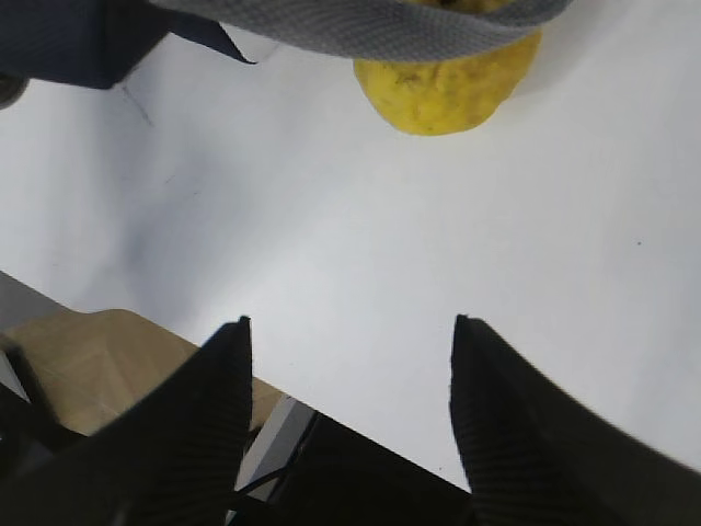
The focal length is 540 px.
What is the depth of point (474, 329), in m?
0.110
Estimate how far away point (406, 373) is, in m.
0.317
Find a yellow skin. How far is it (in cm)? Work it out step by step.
Pixel: (451, 95)
Edge pixels: (370, 101), (522, 78)
Span in pixels = sqrt((522 - 370)**2 + (101 - 78)**2) = 154 px
Physical span ~ 6.4 cm
Depth = focal length * physical span / span in pixels = 540 * 6.4 / 154 = 22.4 cm
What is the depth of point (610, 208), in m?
0.252
